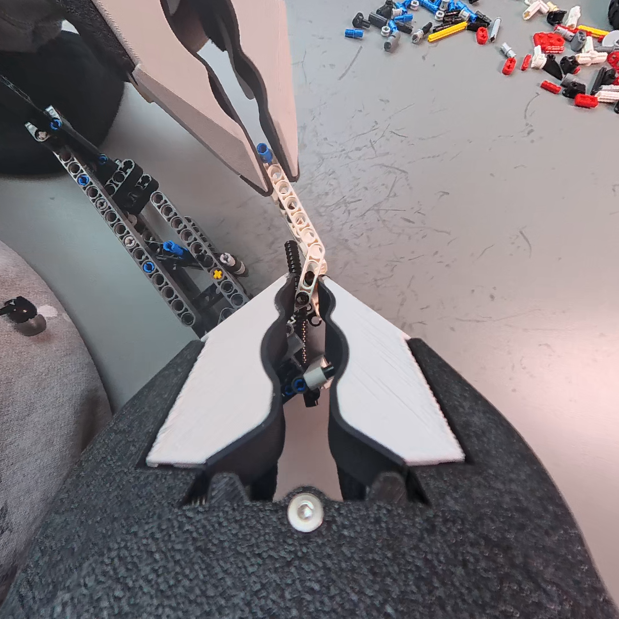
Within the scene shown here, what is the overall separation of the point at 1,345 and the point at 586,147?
0.414 meters

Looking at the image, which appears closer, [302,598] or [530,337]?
[302,598]

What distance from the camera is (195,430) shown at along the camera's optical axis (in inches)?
2.71

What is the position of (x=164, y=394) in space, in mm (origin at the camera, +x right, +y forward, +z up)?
(-36, 77, -21)

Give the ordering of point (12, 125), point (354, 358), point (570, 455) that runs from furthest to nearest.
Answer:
point (12, 125) > point (570, 455) > point (354, 358)

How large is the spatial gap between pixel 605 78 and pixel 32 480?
0.469 m

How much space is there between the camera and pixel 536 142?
0.250 metres

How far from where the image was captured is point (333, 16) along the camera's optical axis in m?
0.285

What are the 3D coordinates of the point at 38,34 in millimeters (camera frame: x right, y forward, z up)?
(-184, 214, 186)

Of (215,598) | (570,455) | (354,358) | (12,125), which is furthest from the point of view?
(12,125)

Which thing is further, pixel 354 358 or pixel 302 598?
pixel 354 358

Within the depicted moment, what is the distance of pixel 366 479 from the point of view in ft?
0.239

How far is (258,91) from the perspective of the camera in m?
0.133

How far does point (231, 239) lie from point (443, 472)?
0.647 feet

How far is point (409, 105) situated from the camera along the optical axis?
0.848 ft

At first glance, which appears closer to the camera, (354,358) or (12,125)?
(354,358)

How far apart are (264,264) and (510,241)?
0.176m

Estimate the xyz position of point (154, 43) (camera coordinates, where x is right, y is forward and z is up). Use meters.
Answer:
(-0.056, 0.115, 0.097)

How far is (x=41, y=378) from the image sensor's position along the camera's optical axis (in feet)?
0.534

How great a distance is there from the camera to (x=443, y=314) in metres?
0.210

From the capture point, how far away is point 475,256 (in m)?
0.222

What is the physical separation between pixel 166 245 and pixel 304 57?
22.9cm

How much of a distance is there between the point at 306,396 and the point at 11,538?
126mm
